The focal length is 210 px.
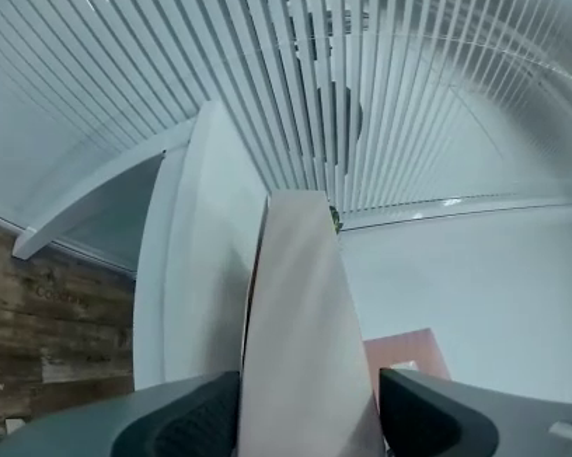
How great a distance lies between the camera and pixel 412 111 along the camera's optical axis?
0.333 m

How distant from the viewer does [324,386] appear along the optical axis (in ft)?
0.229

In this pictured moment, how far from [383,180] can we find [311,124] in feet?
0.886

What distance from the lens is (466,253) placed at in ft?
2.553

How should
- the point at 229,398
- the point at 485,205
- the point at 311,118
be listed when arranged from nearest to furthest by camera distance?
the point at 229,398, the point at 311,118, the point at 485,205

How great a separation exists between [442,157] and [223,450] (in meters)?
0.617

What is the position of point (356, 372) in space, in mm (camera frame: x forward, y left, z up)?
(73, -29, -60)

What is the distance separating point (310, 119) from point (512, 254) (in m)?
1.192

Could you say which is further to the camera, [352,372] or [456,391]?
[352,372]

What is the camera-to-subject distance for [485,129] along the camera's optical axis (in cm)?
33.7

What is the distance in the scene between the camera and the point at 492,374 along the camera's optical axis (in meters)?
0.545

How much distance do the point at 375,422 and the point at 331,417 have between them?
17mm

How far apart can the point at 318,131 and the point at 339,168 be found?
0.403 feet

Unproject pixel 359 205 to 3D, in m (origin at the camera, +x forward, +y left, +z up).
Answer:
(0.635, -0.225, 0.076)

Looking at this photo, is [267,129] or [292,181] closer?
[267,129]

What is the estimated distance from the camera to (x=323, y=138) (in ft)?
1.299

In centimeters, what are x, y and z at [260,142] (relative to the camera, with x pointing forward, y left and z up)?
(38.6, 4.9, 15.8)

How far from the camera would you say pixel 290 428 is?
57 millimetres

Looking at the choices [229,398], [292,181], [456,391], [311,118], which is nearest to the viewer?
[456,391]

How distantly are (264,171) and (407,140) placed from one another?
310mm

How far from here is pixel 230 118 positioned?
1.090 feet

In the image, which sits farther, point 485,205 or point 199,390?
point 485,205

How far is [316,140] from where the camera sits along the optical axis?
0.398m
